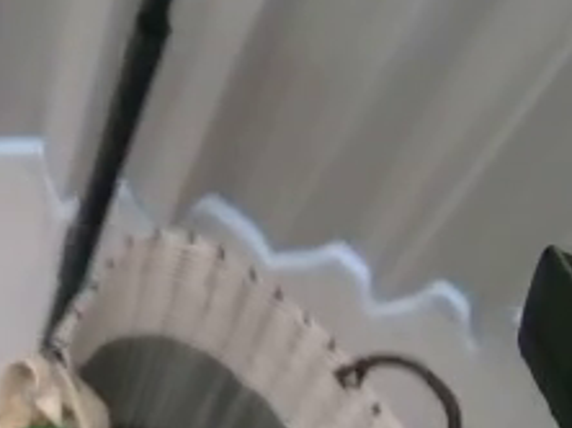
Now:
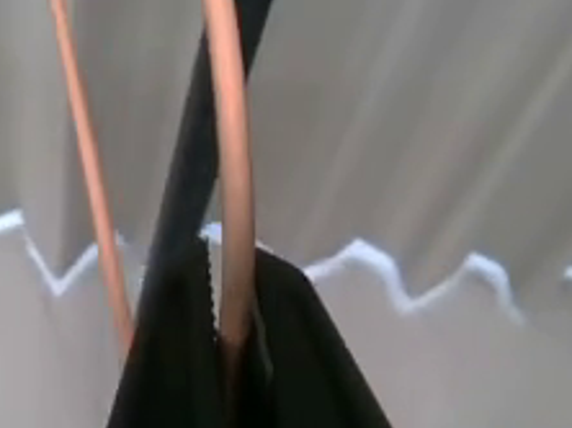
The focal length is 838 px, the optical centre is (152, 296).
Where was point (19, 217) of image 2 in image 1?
[40, 143]
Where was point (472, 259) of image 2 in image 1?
[440, 285]
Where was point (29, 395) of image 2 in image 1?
[9, 290]
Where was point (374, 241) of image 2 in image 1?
[356, 247]
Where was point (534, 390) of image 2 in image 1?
[471, 412]
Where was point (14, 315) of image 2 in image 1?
[13, 224]
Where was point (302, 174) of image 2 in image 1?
[300, 151]
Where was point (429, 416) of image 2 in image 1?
hidden
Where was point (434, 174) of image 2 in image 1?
[416, 179]
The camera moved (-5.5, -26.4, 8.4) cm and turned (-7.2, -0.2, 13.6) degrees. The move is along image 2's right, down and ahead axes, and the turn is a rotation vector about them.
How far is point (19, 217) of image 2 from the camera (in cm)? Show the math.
In image 1: (40, 143)
Lens distortion: small
Without the rotation = (40, 143) rotated by (7.2, 0.2, -13.6) degrees = (-7, 64)
Disparity in y = 64 - 217 = -153 px
Pixels from centre = 64 - 296 = -232 px
Depth = (focal length × move down - pixels from centre × move ahead) / disparity = (838 × (-26.4) - (-232) × 8.4) / (-153) = (-22123.2 - (-1948.8)) / (-153) = -20174.4 / (-153) = 131.9 cm
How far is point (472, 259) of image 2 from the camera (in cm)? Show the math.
In image 1: (440, 285)
Lens distortion: small
Without the rotation = (440, 285) rotated by (7.2, 0.2, -13.6) degrees = (424, 111)
Disparity in y = 111 - 259 = -148 px
Pixels from centre = 111 - 296 = -185 px
Depth = (focal length × move down - pixels from centre × move ahead) / disparity = (838 × (-26.4) - (-185) × 8.4) / (-148) = (-22123.2 - (-1554)) / (-148) = -20569.2 / (-148) = 139.0 cm
